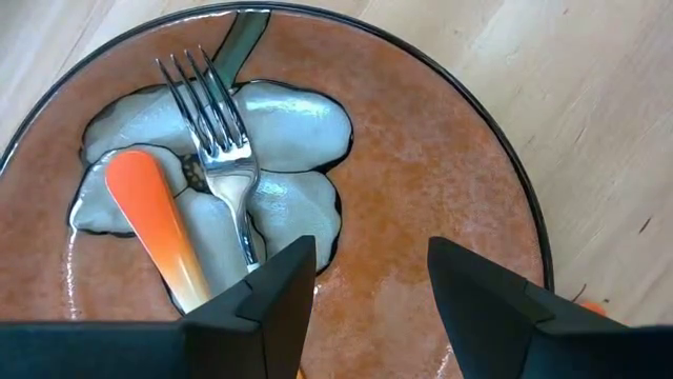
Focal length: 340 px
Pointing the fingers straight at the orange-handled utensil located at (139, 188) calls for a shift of 3.7 in to the left and 0.4 in up.
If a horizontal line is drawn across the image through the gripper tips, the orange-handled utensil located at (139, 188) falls above it.
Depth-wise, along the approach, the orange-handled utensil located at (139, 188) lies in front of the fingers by 1.4 in.
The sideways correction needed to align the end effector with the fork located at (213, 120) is 2.4 in to the left.
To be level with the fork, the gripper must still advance 1.7 in.
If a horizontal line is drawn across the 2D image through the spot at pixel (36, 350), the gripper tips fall above it.
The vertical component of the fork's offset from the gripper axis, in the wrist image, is 1.4 in up.
